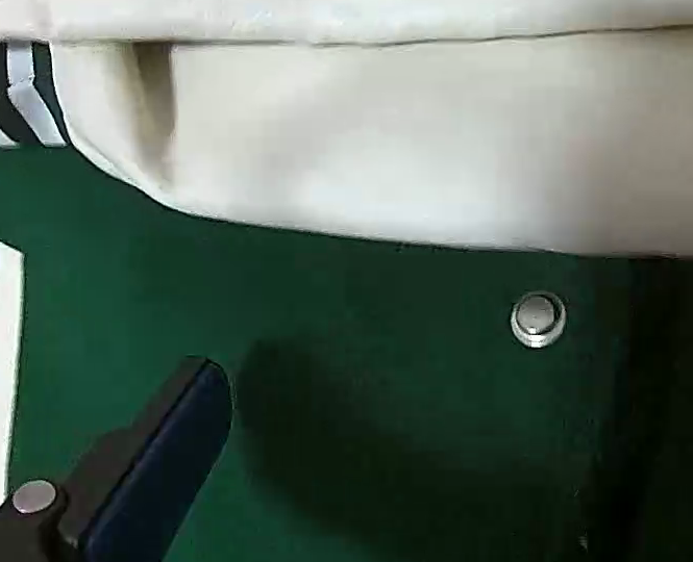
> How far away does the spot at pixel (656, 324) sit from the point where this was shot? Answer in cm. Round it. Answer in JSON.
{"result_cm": 11}
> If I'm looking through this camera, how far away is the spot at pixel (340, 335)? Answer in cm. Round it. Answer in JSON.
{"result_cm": 13}
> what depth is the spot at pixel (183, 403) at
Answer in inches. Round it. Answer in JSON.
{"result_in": 4}
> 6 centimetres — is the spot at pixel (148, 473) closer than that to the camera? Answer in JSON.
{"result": false}
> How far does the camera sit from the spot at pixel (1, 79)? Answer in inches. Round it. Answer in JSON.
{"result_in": 6}
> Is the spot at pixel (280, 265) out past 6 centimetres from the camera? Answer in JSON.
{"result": true}
